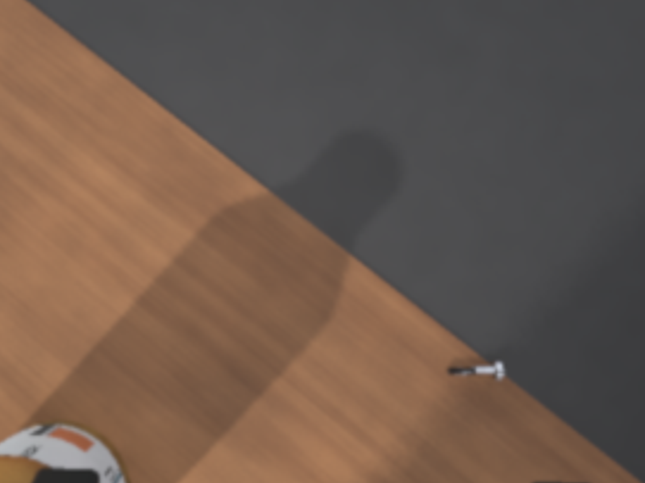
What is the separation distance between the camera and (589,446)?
353 mm

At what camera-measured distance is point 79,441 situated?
11.64 inches

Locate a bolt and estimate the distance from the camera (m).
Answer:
[477,369], 0.345 m

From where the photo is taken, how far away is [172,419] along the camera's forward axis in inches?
13.14

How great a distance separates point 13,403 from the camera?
12.85 inches

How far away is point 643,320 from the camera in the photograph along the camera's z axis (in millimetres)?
362
